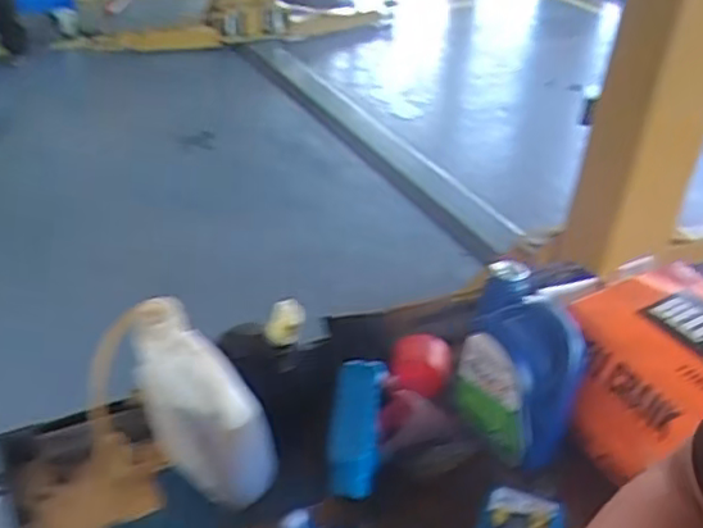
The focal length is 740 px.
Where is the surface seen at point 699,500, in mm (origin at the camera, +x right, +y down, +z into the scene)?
(198, 134, 421)

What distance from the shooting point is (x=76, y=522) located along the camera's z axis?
28.20 inches

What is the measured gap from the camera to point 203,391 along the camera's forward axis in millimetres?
687

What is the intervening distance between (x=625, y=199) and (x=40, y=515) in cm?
166.5

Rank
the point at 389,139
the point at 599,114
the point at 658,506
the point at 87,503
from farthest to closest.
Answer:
the point at 389,139, the point at 599,114, the point at 87,503, the point at 658,506

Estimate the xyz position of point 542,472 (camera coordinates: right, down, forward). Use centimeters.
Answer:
(20.3, 22.3, 79.1)

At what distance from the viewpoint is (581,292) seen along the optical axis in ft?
2.703

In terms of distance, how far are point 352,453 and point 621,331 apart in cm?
30.9

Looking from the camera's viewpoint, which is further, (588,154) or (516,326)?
(588,154)

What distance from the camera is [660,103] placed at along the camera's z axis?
181.9 centimetres

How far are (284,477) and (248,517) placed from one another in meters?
0.053

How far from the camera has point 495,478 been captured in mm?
795

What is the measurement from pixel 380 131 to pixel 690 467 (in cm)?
257.6

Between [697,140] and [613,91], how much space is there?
408 mm

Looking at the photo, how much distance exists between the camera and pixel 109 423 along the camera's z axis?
0.789 metres

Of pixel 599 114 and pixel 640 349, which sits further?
pixel 599 114

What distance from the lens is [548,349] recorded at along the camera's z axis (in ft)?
2.467

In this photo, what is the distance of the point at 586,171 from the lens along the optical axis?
1.910 meters

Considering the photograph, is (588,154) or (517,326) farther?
(588,154)

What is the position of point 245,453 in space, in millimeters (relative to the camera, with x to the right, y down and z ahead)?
(-101, 180, 704)

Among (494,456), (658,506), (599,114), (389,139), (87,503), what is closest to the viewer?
(658,506)

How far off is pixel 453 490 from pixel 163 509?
30.2 centimetres

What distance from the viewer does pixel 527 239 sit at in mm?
2168
